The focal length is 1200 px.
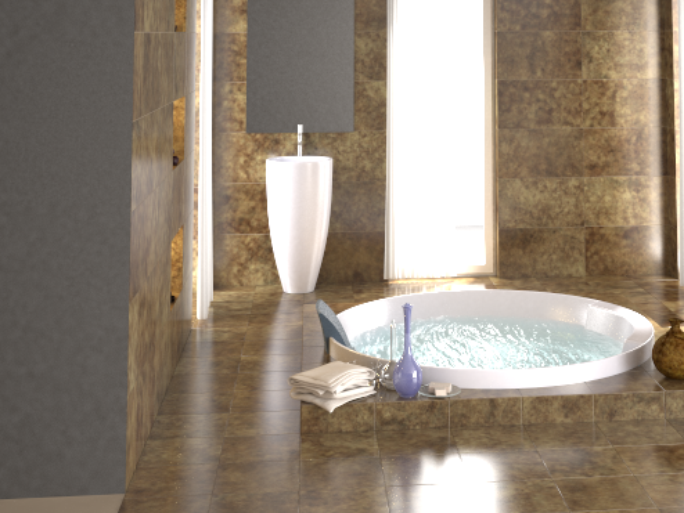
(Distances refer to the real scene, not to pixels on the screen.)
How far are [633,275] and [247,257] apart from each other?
2795mm

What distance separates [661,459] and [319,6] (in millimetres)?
4430

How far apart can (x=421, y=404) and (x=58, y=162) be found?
1991 millimetres

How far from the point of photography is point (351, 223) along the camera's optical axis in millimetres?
8864

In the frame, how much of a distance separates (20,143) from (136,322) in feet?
2.93

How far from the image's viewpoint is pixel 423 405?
18.9ft

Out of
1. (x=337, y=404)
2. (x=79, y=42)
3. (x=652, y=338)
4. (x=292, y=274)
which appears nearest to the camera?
(x=79, y=42)

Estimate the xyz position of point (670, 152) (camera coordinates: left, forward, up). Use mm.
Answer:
(-2400, 8751, 717)

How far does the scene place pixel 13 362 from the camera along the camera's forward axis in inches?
199

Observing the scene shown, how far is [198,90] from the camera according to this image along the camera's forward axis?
8.46 metres

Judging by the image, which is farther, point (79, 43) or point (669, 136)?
point (669, 136)

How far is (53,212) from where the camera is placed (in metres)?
4.95

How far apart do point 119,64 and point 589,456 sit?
100 inches

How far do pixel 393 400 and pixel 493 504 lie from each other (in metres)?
0.97

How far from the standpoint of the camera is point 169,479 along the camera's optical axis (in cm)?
529

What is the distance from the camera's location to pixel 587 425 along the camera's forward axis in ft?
18.9

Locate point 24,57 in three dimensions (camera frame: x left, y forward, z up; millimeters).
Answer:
(1264, 4836, 781)

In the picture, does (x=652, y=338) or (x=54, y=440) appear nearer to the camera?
(x=54, y=440)

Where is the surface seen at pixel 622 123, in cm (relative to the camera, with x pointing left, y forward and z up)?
(-206, 879, 93)

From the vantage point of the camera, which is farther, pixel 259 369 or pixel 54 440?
pixel 259 369

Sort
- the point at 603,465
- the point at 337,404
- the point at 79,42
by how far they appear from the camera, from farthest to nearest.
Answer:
the point at 337,404 → the point at 603,465 → the point at 79,42

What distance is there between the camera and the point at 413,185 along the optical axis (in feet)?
28.8

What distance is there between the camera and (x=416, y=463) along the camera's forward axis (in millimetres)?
5358
